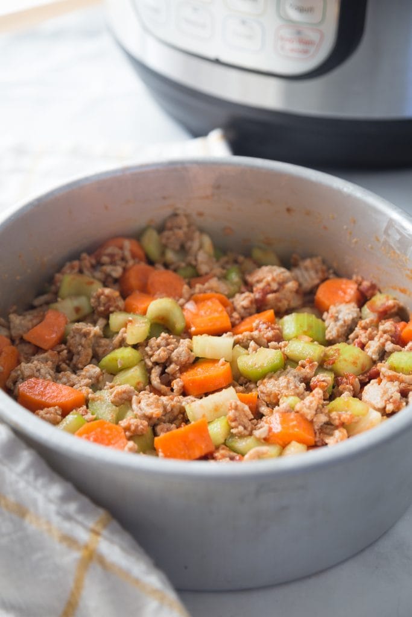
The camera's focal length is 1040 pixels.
The distance between the lens and the control panel button at <298, 42> is 0.466 meters.
The green celery piece at <251, 444> is at a depth of 0.390 meters.
Seen from the camera, point <405, 161> lies at a depth of 0.519 meters.
Between point <112, 472> and the diced carrot at <49, 395>, the one more in the foreground is point <112, 472>.
From the viewpoint of this photo, point <206, 78> is 0.501 meters away.
The z-distance from the camera to point <252, 66> is 0.483 meters.
